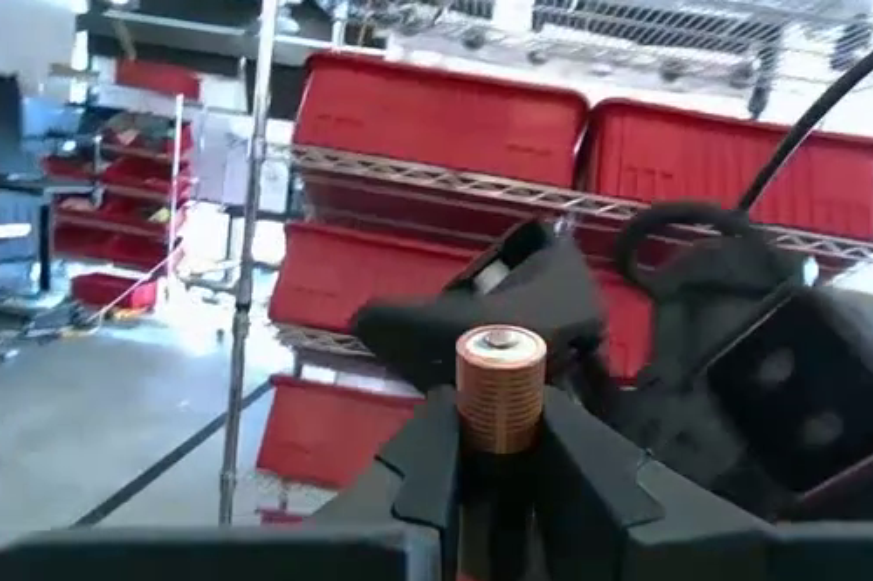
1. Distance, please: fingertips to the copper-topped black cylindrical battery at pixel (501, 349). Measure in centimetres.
2.5
